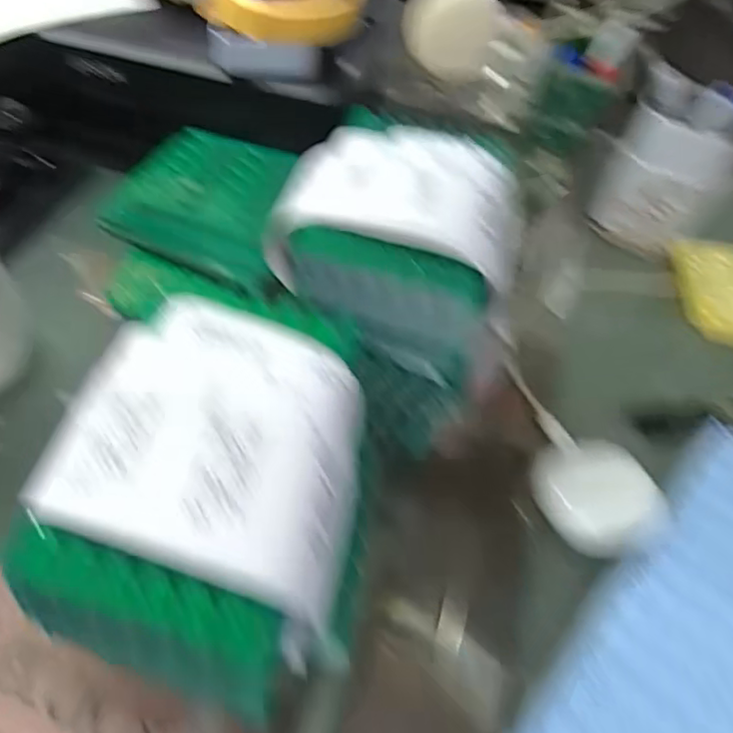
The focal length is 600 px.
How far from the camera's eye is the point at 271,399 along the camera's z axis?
0.220 metres

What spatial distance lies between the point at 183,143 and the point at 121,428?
283 millimetres

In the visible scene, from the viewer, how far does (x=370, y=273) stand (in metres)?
0.289

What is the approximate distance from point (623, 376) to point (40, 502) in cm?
35.6

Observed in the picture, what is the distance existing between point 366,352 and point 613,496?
14.8 cm

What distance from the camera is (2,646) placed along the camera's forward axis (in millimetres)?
293

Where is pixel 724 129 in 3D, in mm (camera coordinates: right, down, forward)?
(225, -157, 414)

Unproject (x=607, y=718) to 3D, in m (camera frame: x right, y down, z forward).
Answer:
(0.094, 0.140, 0.308)

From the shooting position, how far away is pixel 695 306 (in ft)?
1.529

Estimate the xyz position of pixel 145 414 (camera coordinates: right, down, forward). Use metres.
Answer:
(-0.080, 0.017, 0.212)

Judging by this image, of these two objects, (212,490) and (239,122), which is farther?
(239,122)

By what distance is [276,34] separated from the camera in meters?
0.351

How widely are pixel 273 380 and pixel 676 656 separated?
0.755 ft

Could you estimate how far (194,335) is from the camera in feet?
0.769

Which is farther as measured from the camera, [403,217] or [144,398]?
[403,217]

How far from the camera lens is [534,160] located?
0.488m

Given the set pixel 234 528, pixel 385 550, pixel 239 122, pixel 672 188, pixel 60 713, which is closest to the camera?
pixel 234 528

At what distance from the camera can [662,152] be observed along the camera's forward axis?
0.442 meters

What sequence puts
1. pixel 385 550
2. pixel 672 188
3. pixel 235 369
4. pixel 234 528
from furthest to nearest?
pixel 672 188 > pixel 385 550 > pixel 235 369 > pixel 234 528

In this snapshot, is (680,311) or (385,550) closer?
(385,550)

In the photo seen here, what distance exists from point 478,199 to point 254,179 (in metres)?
0.166

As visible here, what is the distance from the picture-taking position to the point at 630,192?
1.551 ft

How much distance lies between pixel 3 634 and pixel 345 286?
0.237 metres
